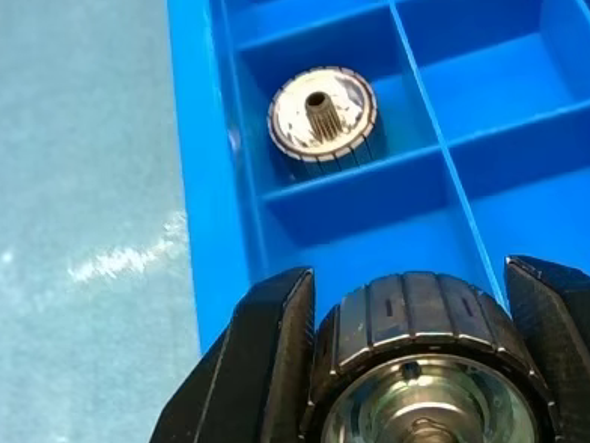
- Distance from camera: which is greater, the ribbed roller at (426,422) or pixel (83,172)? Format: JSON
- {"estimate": "pixel (83,172)"}
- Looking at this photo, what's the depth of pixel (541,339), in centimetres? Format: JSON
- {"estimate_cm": 8.4}
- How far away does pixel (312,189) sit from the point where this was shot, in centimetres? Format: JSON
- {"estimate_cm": 15.7}
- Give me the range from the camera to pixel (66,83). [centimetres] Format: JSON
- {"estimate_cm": 24.5}
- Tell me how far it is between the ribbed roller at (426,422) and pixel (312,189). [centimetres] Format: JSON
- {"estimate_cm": 8.7}
